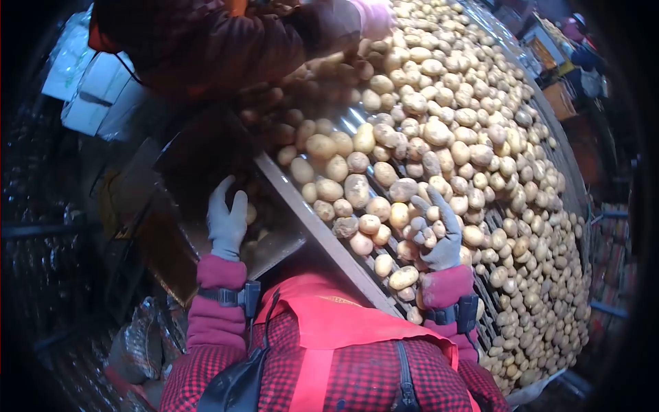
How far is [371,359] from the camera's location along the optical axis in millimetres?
156

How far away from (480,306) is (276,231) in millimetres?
605

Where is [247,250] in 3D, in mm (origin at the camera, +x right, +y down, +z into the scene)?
(-248, 134, 643)

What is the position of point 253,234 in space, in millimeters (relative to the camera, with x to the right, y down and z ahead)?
(-233, 84, 668)

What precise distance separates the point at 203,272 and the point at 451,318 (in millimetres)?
447

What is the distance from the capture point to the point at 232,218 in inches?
13.91

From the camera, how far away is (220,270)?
0.313m

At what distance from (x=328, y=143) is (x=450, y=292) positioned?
0.351 m

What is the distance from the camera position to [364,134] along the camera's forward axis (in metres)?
0.402

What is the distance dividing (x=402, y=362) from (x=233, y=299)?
0.291 metres

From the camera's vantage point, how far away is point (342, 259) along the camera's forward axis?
0.376 m

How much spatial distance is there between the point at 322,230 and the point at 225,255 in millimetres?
179

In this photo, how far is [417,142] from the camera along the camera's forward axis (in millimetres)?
379

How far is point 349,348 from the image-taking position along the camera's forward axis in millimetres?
176

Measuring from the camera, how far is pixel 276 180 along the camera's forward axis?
379mm

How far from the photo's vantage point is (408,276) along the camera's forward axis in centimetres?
38.4

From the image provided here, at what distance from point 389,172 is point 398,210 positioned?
0.253ft

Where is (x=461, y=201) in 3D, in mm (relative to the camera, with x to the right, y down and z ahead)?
(290, -16, 380)

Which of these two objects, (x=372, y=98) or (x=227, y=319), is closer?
(x=227, y=319)
